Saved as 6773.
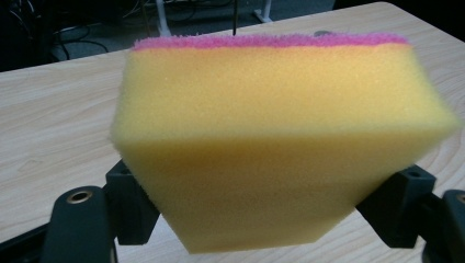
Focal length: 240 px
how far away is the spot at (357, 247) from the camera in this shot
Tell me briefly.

Maybe 21.6 centimeters.

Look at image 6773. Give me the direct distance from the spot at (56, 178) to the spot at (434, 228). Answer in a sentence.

That's roughly 29.1 centimeters.

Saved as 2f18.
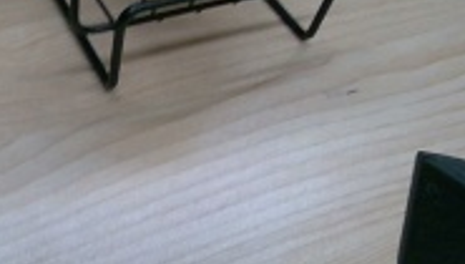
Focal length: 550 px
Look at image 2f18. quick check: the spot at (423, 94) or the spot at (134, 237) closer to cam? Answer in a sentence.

The spot at (134, 237) is nearer the lens.

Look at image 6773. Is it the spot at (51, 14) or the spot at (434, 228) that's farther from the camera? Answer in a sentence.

The spot at (51, 14) lies farther out.

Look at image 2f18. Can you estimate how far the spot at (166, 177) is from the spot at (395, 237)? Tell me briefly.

9.0 centimeters

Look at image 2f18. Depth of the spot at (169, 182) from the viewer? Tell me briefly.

Looks like 20.7 centimeters.

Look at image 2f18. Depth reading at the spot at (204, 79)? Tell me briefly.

24.7 centimeters.

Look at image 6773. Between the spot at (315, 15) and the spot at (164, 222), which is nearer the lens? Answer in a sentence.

The spot at (164, 222) sits closer.

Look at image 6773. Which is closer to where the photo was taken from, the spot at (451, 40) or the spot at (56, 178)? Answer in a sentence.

The spot at (56, 178) is the nearer one.

